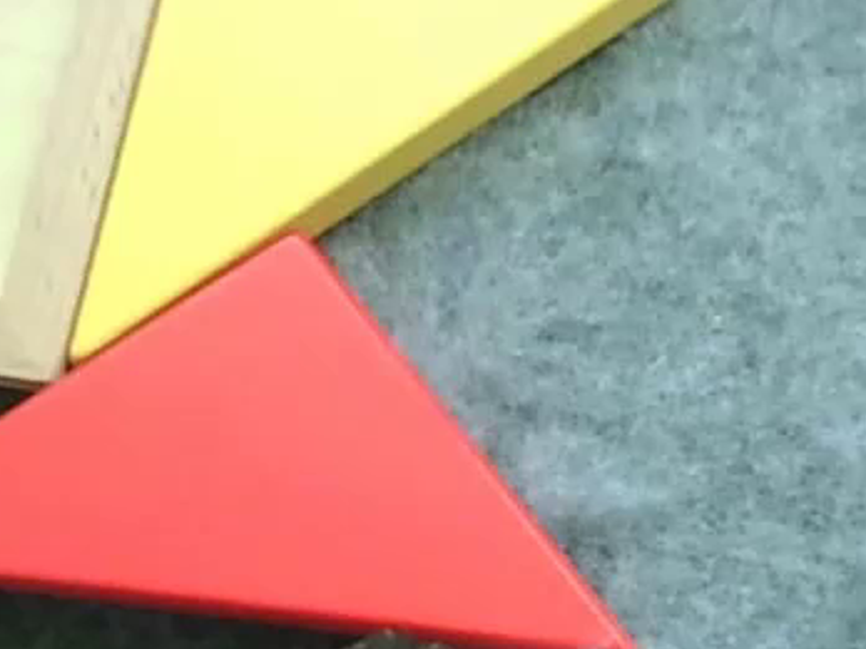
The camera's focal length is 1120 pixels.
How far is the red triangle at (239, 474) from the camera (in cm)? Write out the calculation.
Real size ≈ 4.4 cm
Edges: (222, 612), (269, 247)
Size in the image = √((269 - 222)² + (612 - 247)²) = 368 px
Depth = focal length × real size / size in the image = 1120 × 4.4 / 368 = 13.4 cm
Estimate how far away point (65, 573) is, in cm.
12.4
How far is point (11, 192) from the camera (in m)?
0.148
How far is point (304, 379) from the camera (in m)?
0.131
